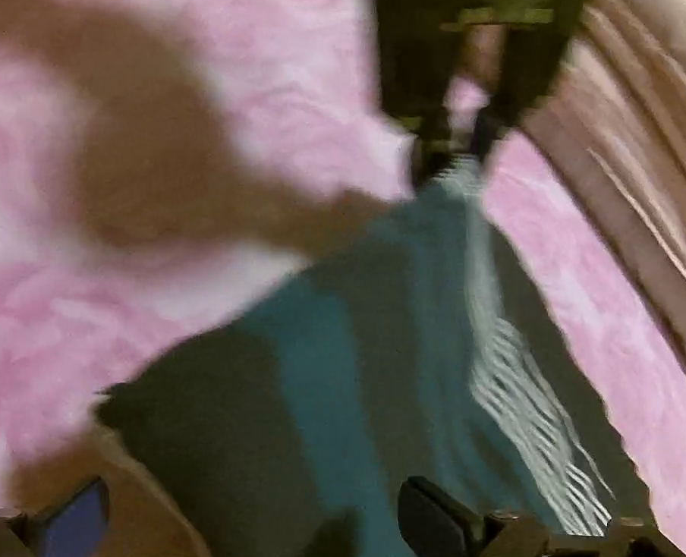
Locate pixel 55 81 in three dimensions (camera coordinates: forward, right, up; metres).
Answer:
(0.189, -0.106, 0.080)

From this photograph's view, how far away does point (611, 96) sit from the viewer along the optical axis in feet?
1.719

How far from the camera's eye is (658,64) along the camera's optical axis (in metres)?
0.497

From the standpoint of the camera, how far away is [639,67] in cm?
50.2

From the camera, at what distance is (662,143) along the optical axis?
1.740 ft

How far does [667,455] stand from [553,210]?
0.274 metres

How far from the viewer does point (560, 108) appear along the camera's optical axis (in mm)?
556

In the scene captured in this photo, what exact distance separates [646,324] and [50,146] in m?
0.634

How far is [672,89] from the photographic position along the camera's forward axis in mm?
504

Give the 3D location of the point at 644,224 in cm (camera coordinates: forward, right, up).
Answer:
(58.0, 34.6, 7.0)

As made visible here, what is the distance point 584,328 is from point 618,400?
7.2cm

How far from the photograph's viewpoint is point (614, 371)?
486 mm

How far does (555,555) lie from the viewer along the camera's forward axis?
8.0cm

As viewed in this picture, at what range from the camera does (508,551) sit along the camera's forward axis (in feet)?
0.264

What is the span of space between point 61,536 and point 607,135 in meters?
0.608

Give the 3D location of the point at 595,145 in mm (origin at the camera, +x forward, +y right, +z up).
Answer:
(561, 276, 148)
